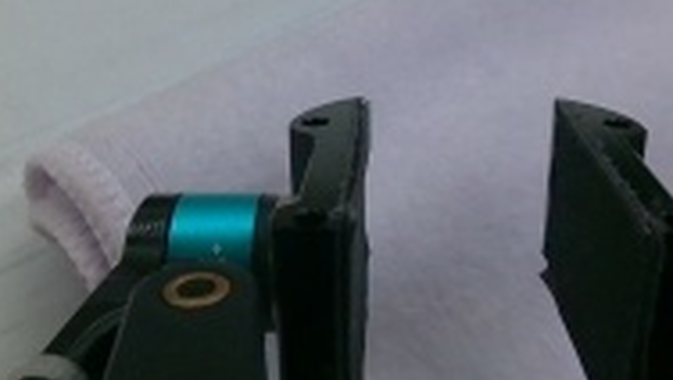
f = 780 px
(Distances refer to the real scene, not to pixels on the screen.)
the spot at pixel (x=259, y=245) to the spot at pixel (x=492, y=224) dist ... 0.08 m
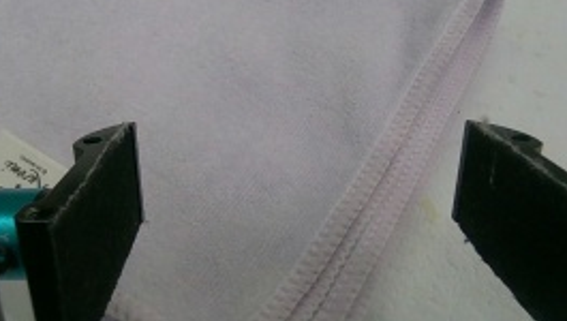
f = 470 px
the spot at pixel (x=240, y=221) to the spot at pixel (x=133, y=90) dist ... 0.07 m
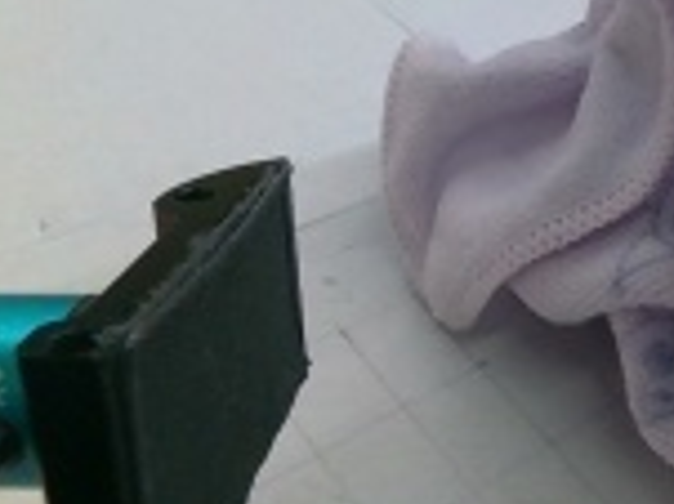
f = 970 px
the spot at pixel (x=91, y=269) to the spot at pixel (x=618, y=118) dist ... 0.12 m
